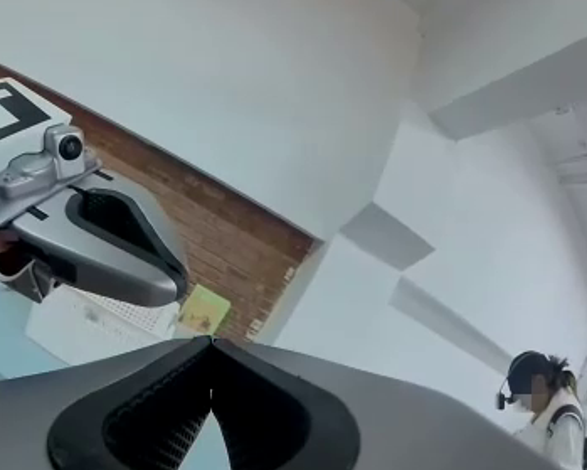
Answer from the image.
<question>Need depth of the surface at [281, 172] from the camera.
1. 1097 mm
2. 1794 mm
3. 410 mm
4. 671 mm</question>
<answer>1</answer>
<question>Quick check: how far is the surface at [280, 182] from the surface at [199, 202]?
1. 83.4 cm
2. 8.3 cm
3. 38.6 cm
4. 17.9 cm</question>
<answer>3</answer>
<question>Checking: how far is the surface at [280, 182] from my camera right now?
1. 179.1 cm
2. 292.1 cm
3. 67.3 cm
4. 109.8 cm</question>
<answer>4</answer>
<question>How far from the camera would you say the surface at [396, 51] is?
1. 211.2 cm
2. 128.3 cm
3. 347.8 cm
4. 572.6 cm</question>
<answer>2</answer>
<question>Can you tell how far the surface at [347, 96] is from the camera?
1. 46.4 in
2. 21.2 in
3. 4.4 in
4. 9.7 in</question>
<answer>1</answer>
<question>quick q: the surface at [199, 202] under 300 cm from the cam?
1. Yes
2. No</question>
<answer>1</answer>
